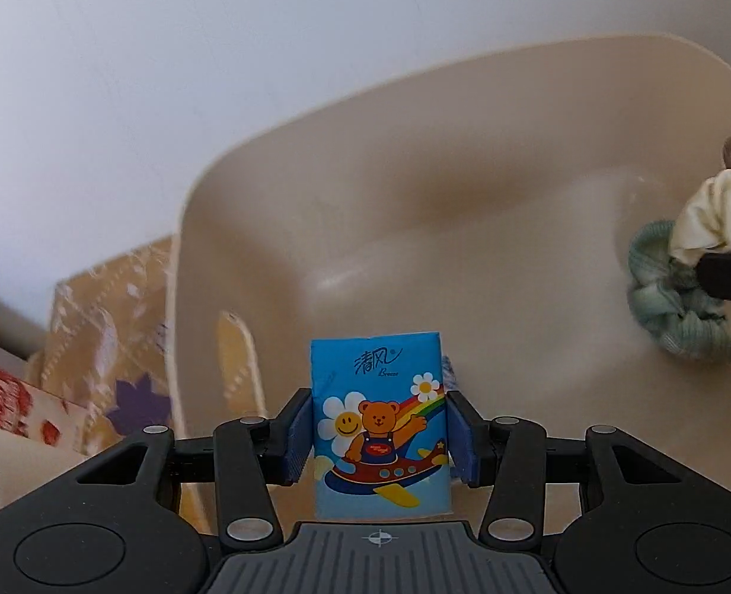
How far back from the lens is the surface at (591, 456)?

Looks like 0.078 m.

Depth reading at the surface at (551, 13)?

Maybe 0.196 m.

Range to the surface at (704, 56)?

The camera is 0.151 m from the surface at (704, 56).

